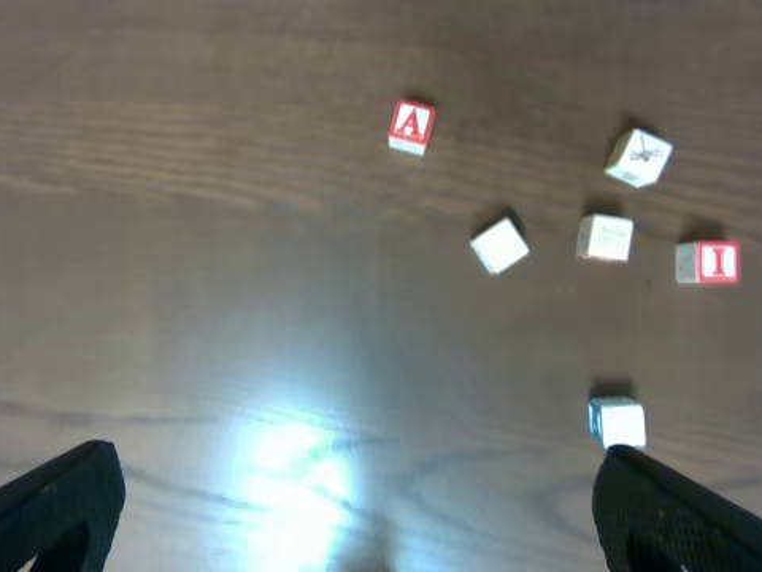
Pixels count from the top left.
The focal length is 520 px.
> How broad is the block at <640, 156>?
a. 1.0 inches b. 1.5 inches c. 0.6 inches
b.
> Give the depth of the block at <640, 156> relative to the camera.
a. 15.0 inches b. 5.6 inches c. 9.1 inches
a.
> From the block at <640, 156>, how far is the cube at <605, 231>?
a. 2.4 inches b. 1.6 inches c. 0.8 inches d. 1.1 inches
a.
